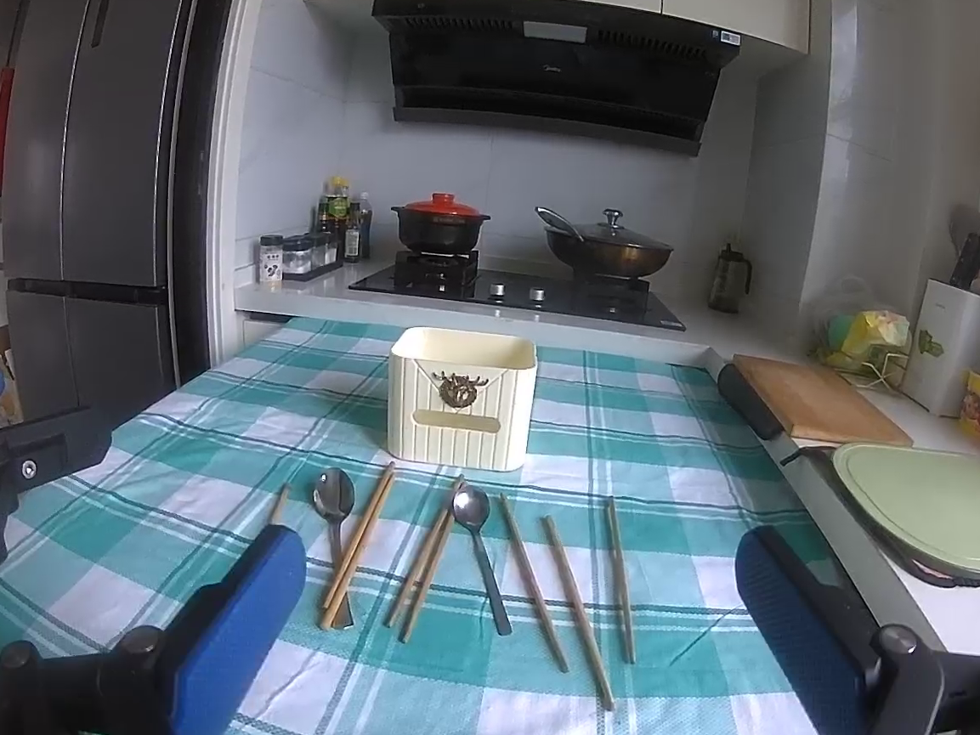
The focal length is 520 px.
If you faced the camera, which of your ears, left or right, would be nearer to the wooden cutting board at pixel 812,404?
Left
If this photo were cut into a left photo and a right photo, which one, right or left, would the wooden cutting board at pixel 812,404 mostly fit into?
Right
